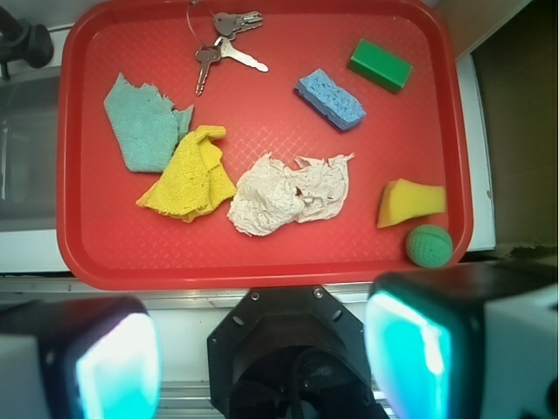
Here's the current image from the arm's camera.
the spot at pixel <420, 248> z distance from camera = 26.8 centimeters.
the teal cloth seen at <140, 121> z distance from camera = 28.2 centimeters.
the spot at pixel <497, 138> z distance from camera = 29.6 centimeters.
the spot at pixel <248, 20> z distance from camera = 29.5 centimeters.
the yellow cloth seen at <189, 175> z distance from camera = 24.9 centimeters.
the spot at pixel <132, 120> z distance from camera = 28.2 centimeters.
